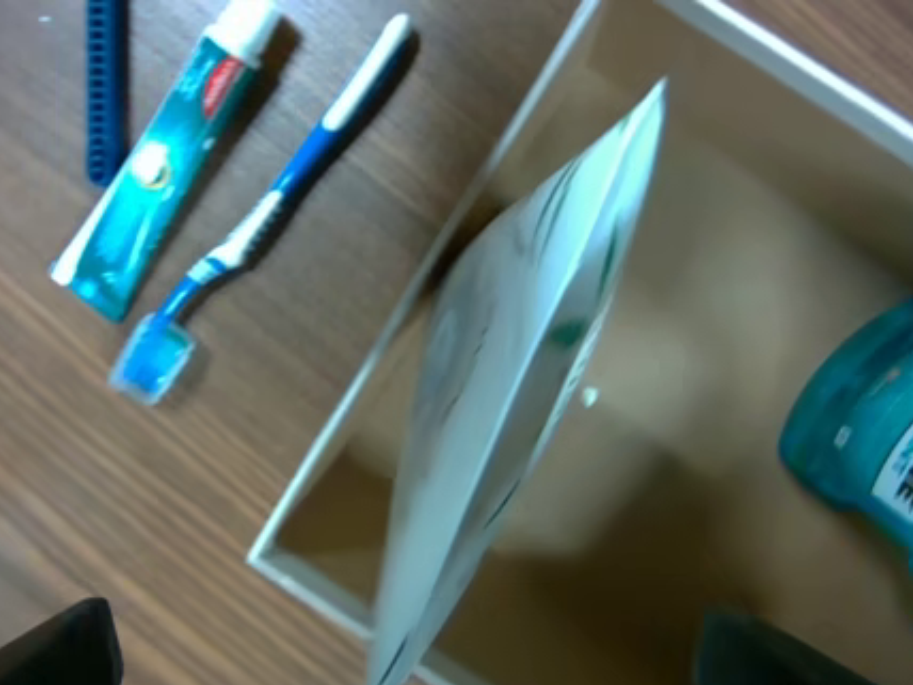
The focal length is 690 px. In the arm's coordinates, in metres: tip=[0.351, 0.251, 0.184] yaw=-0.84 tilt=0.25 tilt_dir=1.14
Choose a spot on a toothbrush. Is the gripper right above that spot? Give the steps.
Toothbrush: at (158, 351)
Where the gripper would land: (422, 636)
Gap right in the image ≈ -0.132 m
Gap up in the image ≈ 0.007 m
Image right, in the arm's axes = (cos(yaw), sin(yaw)) = (cos(-0.84), sin(-0.84)) = (0.667, -0.745)
Image up, in the arm's axes = (-sin(yaw), cos(yaw)) = (0.745, 0.667)
Move = gap right * image right + gap up * image up = -0.132 * (0.667, -0.745) + 0.007 * (0.745, 0.667) = (-0.083, 0.103) m
Goal = tip + move = (0.351, 0.251) + (-0.083, 0.103) = (0.268, 0.354) m
Length of the move = sqrt((-0.083)^2 + 0.103^2) = 0.132 m
Lined up (within 0.02 m)? 0.132 >= 0.02, so no
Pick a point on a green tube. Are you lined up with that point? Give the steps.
Green tube: at (101, 265)
Where the gripper would land: (422, 636)
Gap right in the image ≈ -0.157 m
Gap up in the image ≈ 0.042 m
Image right, in the arm's axes = (cos(yaw), sin(yaw)) = (cos(-0.84), sin(-0.84)) = (0.667, -0.745)
Image up, in the arm's axes = (-sin(yaw), cos(yaw)) = (0.745, 0.667)
Move = gap right * image right + gap up * image up = -0.157 * (0.667, -0.745) + 0.042 * (0.745, 0.667) = (-0.073, 0.145) m
Goal = tip + move = (0.351, 0.251) + (-0.073, 0.145) = (0.278, 0.396) m
Length of the move = sqrt((-0.073)^2 + 0.145^2) = 0.162 m
Lined up (within 0.02 m)? 0.162 >= 0.02, so no
